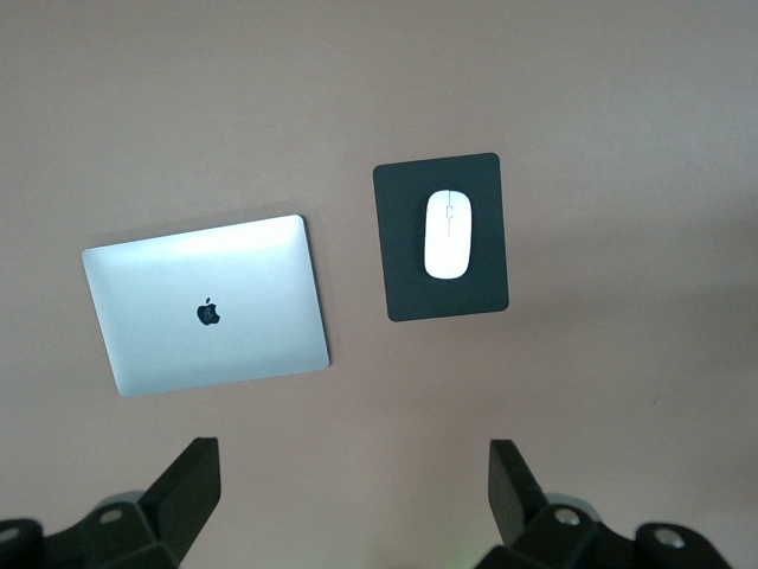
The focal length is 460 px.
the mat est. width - 163 mm.
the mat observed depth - 624 mm.
